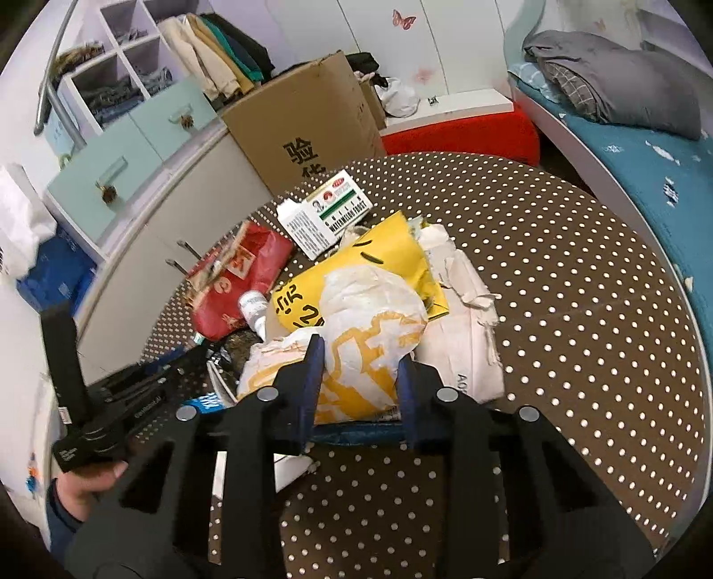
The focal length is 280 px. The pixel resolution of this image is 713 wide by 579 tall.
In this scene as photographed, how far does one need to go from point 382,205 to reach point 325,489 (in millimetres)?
242

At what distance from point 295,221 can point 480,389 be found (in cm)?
19.9

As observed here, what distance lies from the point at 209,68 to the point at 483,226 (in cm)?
120.3

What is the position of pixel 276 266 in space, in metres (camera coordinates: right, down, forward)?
(-0.078, -0.007, 0.253)

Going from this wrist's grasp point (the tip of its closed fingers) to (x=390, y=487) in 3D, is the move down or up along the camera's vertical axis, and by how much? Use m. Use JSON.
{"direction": "down", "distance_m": 0.079}

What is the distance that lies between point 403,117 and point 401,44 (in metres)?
0.450

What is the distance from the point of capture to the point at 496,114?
1002 mm

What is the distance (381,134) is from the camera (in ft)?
3.875

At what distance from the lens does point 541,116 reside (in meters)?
0.894

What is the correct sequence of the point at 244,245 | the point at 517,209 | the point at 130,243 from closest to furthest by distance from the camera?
the point at 517,209 → the point at 244,245 → the point at 130,243

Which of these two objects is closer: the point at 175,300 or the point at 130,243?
the point at 175,300

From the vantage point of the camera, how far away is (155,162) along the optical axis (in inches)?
25.94

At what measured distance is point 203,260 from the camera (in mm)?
255

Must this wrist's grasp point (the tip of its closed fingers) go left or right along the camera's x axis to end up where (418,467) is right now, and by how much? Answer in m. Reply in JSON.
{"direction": "right", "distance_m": 0.031}

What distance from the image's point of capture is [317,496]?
4.80 inches

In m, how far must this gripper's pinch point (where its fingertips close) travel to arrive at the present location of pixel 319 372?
0.036

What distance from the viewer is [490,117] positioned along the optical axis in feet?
3.303

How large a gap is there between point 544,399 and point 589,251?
11.2cm

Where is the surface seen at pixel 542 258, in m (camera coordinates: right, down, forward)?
(0.129, -0.011, 0.161)

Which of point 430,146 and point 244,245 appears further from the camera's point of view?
point 430,146

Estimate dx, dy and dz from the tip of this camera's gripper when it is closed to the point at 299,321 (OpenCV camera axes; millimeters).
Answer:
(-33, -11, 18)

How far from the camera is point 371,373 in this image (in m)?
0.102

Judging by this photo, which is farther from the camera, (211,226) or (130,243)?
(211,226)

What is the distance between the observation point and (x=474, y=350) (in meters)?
0.130

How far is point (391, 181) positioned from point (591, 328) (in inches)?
9.29

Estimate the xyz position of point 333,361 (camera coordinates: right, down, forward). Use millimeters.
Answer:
(-10, 35, 106)

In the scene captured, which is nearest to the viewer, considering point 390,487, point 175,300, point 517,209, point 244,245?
point 390,487
